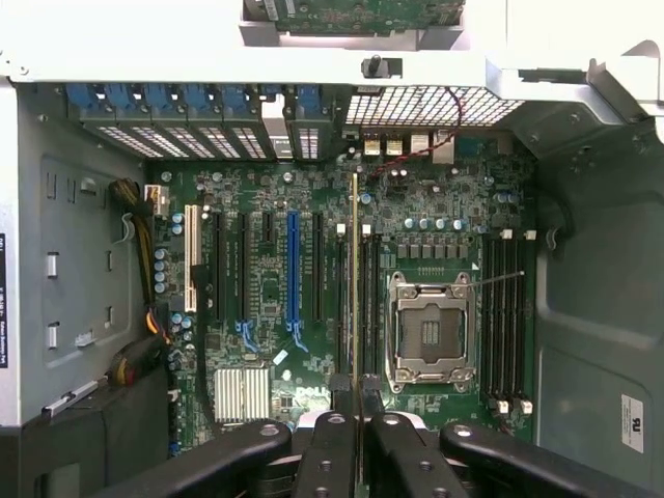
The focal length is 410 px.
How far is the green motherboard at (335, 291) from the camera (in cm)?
34.7
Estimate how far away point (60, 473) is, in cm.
20.7
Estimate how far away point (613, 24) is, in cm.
37.0
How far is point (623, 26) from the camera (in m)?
0.370
